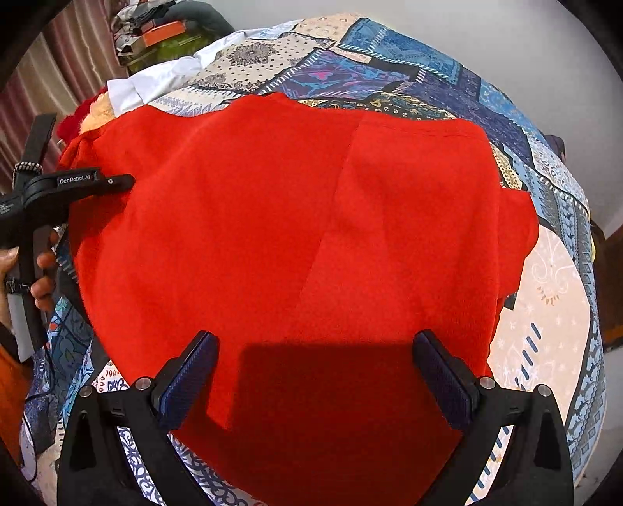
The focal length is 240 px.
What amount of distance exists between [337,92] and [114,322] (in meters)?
0.294

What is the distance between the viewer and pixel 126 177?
152mm

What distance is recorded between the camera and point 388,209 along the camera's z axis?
126 millimetres

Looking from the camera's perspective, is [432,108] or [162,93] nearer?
[432,108]

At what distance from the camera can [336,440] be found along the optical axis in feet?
0.289

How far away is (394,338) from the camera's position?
0.104 m

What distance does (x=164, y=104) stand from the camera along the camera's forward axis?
29.8 centimetres

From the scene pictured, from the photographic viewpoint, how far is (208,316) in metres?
0.114

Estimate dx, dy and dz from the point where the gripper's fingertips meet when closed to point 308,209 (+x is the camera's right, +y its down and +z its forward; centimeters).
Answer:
(-0.4, -6.6, 0.1)

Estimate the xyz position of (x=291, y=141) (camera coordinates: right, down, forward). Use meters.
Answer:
(-0.015, -0.083, 0.150)

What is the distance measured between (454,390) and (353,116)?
0.185 m

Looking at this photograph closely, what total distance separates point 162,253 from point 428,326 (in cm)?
15.7

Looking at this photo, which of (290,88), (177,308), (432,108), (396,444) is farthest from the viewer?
(290,88)

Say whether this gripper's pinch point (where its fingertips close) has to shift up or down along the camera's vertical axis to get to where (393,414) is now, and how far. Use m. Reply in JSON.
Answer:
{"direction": "down", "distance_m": 0.034}

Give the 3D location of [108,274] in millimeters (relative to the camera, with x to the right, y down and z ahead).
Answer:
(-151, 9, 127)

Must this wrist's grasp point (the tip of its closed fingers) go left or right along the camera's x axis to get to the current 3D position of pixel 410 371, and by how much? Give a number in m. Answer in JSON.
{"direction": "right", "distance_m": 0.045}

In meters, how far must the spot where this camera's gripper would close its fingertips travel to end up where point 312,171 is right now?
0.092

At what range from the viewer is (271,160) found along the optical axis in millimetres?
144

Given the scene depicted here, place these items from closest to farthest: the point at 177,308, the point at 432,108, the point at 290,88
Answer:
the point at 177,308, the point at 432,108, the point at 290,88

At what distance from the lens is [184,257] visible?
5.03 inches

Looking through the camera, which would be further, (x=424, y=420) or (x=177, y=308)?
(x=177, y=308)

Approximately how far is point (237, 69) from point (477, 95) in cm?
46.4

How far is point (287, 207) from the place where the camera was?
0.132m

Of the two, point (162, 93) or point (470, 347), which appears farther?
point (162, 93)

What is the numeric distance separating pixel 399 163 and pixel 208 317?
0.458 feet

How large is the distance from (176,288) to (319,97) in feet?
0.716

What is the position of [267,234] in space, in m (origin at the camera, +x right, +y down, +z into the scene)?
(-0.025, -0.015, 0.127)
